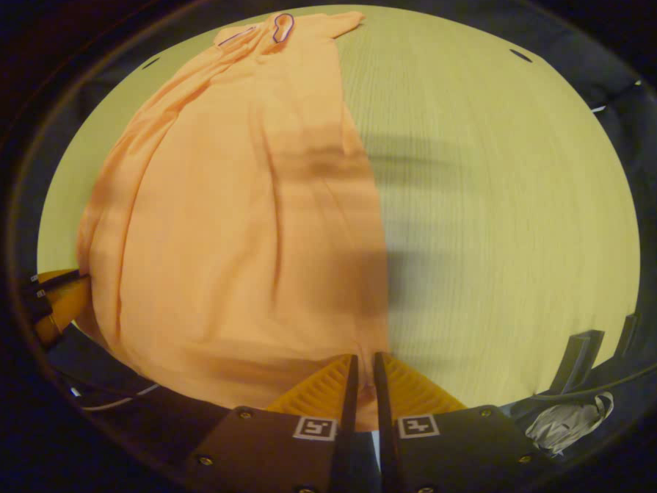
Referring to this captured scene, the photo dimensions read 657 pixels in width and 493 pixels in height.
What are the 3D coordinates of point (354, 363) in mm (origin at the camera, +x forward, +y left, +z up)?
(108, -12, -66)

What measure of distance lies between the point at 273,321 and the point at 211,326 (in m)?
0.042

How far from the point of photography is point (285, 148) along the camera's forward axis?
5.34 inches

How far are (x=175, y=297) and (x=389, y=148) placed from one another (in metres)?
0.168

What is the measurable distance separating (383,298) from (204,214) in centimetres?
11.8

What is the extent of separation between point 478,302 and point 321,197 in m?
0.112

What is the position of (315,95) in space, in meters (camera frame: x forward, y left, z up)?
(0.143, 0.013, 0.123)

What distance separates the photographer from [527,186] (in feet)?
0.399

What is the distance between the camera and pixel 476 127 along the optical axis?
0.431 feet

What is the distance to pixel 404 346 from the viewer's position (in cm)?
11.7

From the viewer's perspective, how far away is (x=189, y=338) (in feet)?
0.413

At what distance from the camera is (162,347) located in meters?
0.127

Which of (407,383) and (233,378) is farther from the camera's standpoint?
(233,378)

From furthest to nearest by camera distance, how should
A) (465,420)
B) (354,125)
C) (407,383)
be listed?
(354,125) → (407,383) → (465,420)

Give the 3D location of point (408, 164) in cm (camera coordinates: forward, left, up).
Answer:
(13.0, -4.5, 5.6)

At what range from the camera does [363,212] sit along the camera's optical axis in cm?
12.8

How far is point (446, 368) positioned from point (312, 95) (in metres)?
0.222

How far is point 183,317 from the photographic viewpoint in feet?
0.418

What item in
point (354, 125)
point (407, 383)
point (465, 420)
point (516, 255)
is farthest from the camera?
point (354, 125)

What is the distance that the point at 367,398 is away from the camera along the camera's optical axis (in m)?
0.109

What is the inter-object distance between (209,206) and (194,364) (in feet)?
0.380

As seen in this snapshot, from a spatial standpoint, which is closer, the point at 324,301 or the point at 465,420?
the point at 465,420
